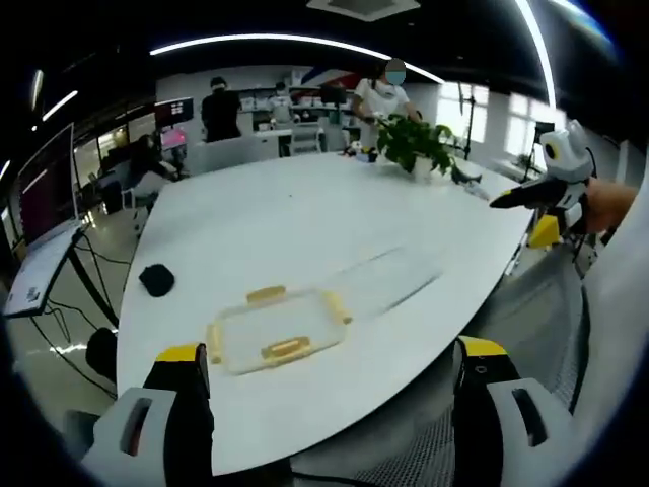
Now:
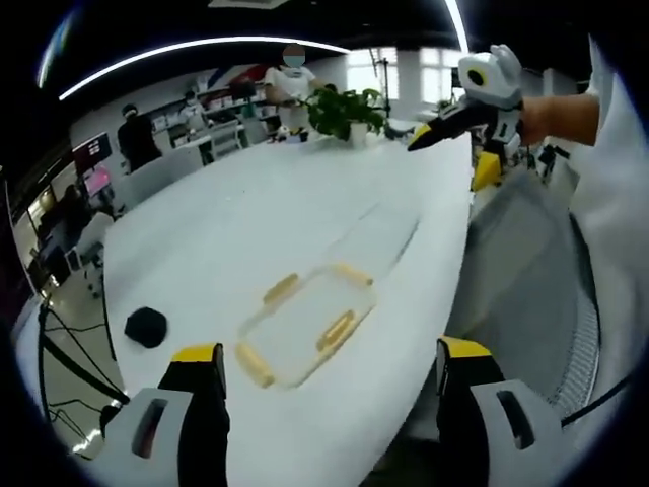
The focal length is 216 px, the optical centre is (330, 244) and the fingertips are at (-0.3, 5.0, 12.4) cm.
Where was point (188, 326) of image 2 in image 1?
[187, 292]
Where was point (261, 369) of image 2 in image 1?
[216, 349]
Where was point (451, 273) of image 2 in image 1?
[437, 345]
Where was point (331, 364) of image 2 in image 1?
[272, 373]
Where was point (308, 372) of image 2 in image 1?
[249, 370]
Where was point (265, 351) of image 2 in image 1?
[227, 338]
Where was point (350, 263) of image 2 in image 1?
[341, 295]
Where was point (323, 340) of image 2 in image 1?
[268, 350]
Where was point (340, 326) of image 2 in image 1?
[289, 346]
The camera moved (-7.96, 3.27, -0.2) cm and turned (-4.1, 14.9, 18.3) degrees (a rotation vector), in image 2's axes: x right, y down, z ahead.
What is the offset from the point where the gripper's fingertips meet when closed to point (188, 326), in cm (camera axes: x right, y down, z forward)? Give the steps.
Match in image 1: (187, 292)
Lens distortion: large, but it has little effect on this depth
Corrected for the turn = (187, 292) rotated by (4.1, -14.9, -18.3) degrees = (121, 346)
Disparity in x = 121 − 188 = -67 px
Pixels from centre = 121 − 330 = -209 px
Depth = (focal length × move right − pixels from centre × move ahead) / disparity = (216 × (-7.96) − (-209) × (-0.2)) / (-67) = (-1719.36 − 41.8) / (-67) = -1761.16 / (-67) = 26.3 cm
Right of the camera ≈ -22.0 cm
Down from the camera ≈ 12.7 cm
From the fingertips = (right, down, depth) − fingertips = (-22.0, 12.7, 26.3) − (-0.3, 5.0, 12.4) = (-21.7, 7.7, 13.9) cm
Would the fingertips close on that exact spot? no
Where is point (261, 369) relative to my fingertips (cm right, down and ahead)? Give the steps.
Match in image 1: (216, 349)
Lens distortion: too large to triangulate
Depth by eye ≈ 21.0 cm
Right of the camera ≈ -8.0 cm
Down from the camera ≈ 14.6 cm
From the fingertips = (right, down, depth) − fingertips = (-8.0, 14.6, 21.0) − (-0.3, 5.0, 12.4) = (-7.7, 9.6, 8.6) cm
Would the fingertips close on that exact spot? no
